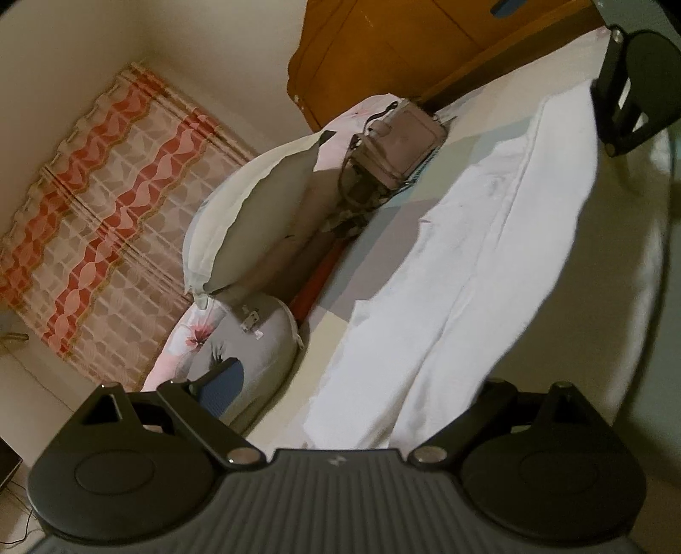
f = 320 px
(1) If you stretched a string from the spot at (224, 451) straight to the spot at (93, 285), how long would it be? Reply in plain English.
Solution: It's about 103.0 inches.
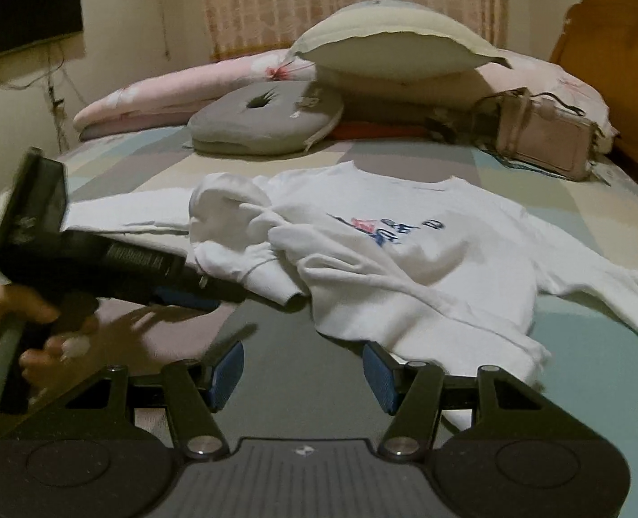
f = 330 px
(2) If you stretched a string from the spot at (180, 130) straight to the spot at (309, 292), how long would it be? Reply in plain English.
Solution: It's about 33.6 inches.
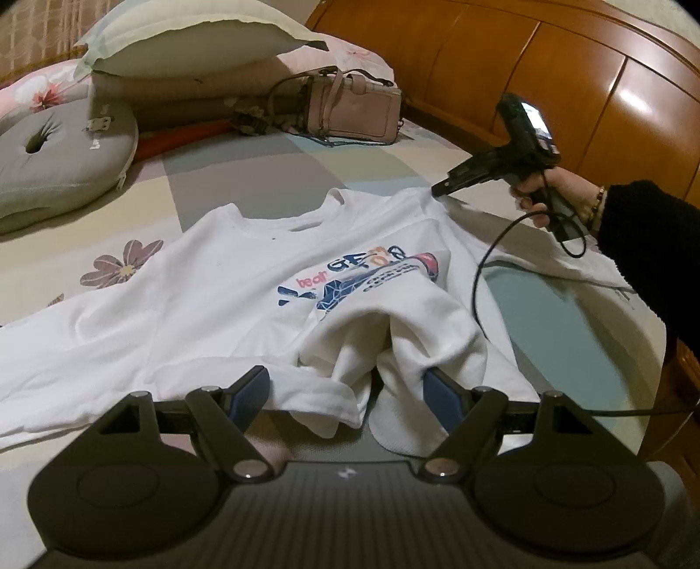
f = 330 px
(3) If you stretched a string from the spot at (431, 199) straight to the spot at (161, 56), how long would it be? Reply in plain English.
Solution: It's about 18.9 inches.
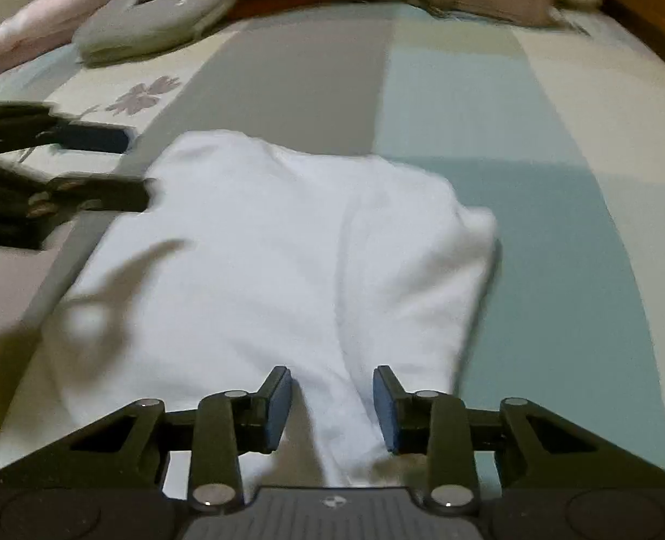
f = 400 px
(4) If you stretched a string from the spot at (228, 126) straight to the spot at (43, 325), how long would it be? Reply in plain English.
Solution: It's about 10.4 inches.
